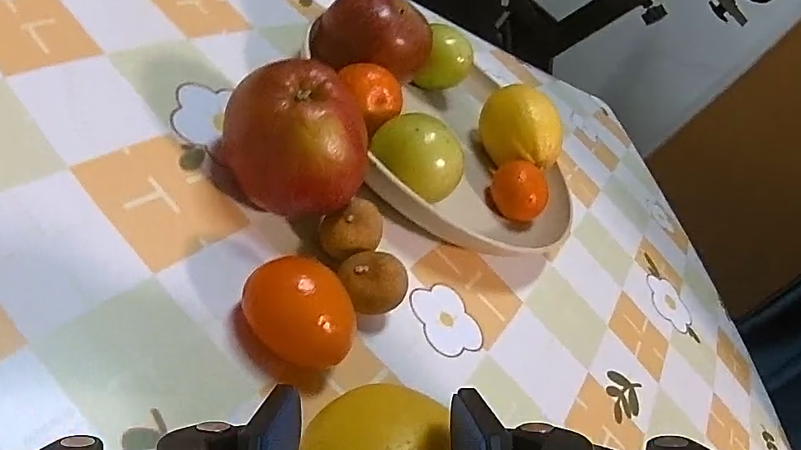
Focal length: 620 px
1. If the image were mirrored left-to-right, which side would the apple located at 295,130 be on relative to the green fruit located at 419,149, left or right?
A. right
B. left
A
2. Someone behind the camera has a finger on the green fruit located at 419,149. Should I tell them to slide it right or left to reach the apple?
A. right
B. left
B
